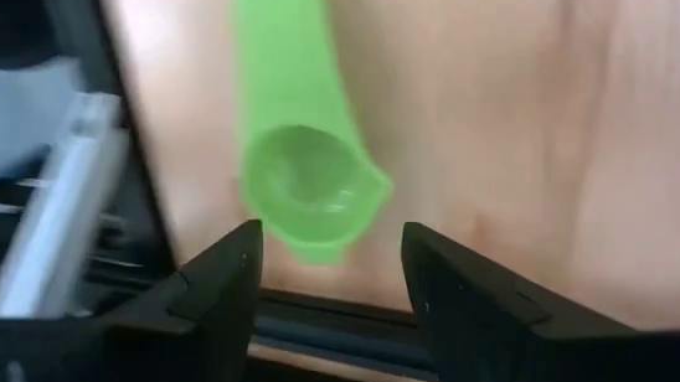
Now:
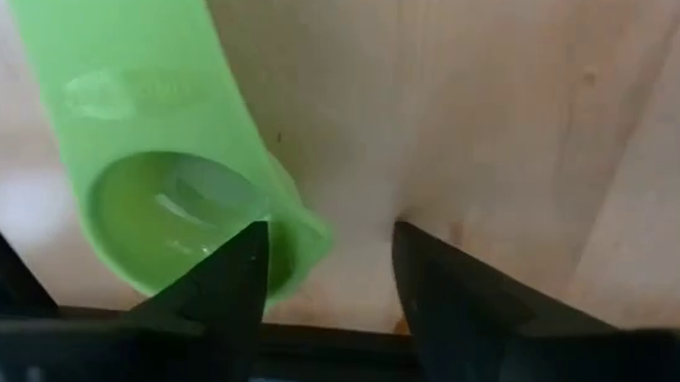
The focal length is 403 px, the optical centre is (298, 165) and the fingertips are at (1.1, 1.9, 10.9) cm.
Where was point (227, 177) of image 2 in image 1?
[327, 159]
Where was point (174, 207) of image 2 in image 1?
[283, 190]
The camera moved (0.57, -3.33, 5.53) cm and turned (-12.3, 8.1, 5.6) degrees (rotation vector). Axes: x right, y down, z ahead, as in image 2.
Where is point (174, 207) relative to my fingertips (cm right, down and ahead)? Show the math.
Same point in image 1: (283, 190)
Lens distortion: small
Corrected for the turn = (283, 190) rotated by (12.3, -8.1, -5.6) degrees = (223, 107)
Disparity in y = 107 − 207 = -100 px
Pixels from centre = 107 − 165 = -58 px
Depth = (focal length × move down − pixels from centre × move ahead) / disparity = (403 × (-3.33) − (-58) × 5.53) / (-100) = (-1341.99 − (-320.74)) / (-100) = -1021.25 / (-100) = 10.2 cm
Right of the camera = (x − centre x) × depth / focal length = (174 − 298) × 10.2 / 403 = -3.1 cm
Down from the camera = (y − centre y) × depth / focal length = (207 − 165) × 10.2 / 403 = 1.1 cm
Offset = (right, down, depth) − fingertips = (-3.1, 1.1, 10.2) − (1.1, 1.9, 10.9) = (-4.2, -0.8, -0.7) cm
Between the fingers? maybe
